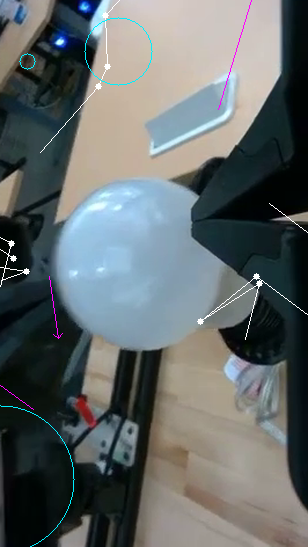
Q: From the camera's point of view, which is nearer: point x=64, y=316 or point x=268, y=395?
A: point x=64, y=316
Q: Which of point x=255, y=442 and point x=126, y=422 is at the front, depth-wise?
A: point x=255, y=442
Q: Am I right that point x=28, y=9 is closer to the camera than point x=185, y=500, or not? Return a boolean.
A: false
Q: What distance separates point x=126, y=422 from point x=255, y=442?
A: 183 mm
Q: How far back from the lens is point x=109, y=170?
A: 758 mm
